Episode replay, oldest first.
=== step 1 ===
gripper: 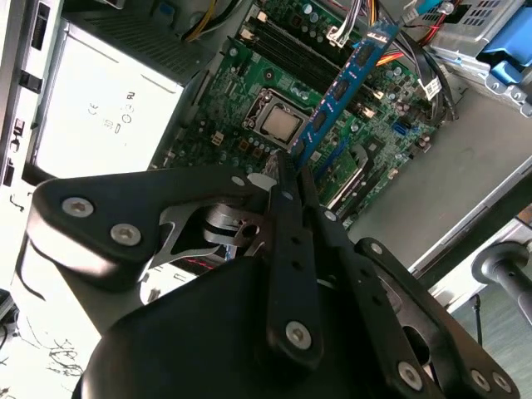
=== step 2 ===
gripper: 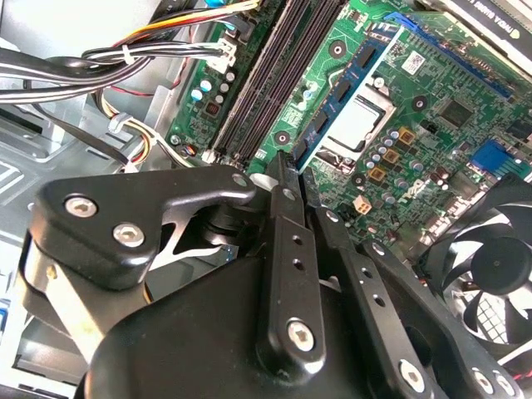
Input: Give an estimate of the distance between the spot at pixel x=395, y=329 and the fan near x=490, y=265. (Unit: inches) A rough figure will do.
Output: 7 inches
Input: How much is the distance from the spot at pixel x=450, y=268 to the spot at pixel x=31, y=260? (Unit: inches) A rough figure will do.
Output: 10 inches
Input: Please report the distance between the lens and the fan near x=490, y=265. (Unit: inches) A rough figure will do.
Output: 8 inches
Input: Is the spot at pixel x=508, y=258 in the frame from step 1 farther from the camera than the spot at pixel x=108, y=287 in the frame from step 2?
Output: yes
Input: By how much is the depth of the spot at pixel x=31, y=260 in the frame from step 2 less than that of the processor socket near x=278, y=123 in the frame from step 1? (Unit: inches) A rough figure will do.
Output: 12 inches
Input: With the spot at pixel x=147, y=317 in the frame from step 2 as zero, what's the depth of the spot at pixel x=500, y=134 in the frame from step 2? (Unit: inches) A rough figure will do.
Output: 8 inches
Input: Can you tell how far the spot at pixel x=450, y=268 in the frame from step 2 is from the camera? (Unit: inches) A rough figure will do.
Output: 9 inches
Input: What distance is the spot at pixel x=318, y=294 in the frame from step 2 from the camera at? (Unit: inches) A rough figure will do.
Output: 3 inches
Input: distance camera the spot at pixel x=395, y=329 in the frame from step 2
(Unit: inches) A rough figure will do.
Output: 3 inches
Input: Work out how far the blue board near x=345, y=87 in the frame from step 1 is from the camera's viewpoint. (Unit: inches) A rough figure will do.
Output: 6 inches
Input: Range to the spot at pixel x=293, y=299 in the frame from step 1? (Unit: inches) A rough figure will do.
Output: 3 inches
